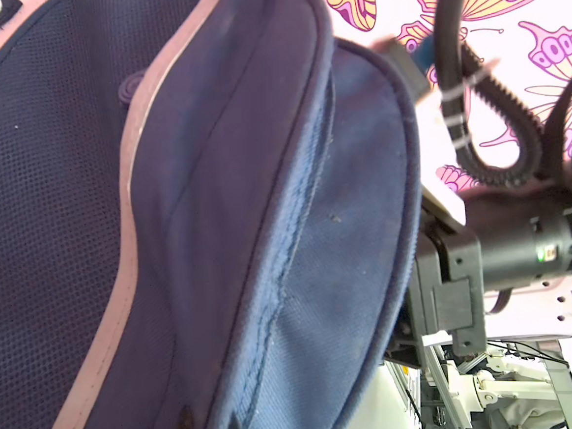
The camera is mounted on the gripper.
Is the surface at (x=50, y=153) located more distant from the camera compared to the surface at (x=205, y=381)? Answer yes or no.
yes
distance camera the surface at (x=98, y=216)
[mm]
117
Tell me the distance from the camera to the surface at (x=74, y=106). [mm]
129
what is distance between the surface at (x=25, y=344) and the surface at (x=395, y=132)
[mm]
134
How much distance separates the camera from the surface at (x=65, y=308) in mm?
104
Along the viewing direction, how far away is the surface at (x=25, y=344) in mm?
96
